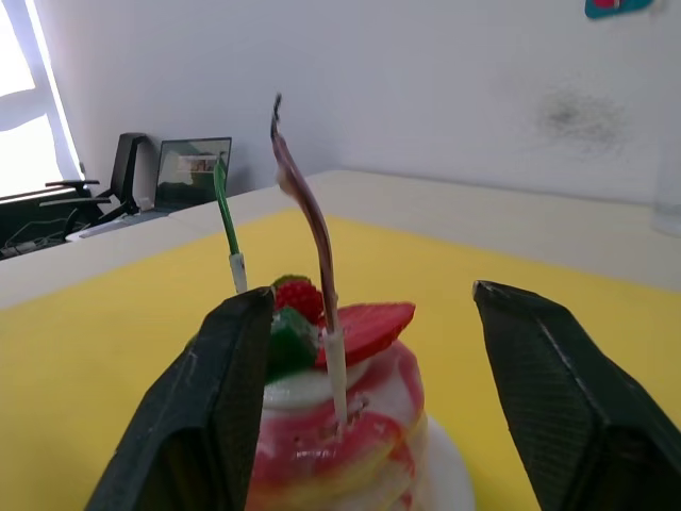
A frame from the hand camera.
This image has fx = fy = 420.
- Which sits further from the lens, point (328,458) or point (353,359)?
- point (353,359)
- What's the as-the-crow-flies distance from point (607,367) to point (353,359)?
- approximately 0.076 m
- Depth to point (410,388), please.
- approximately 0.132 m
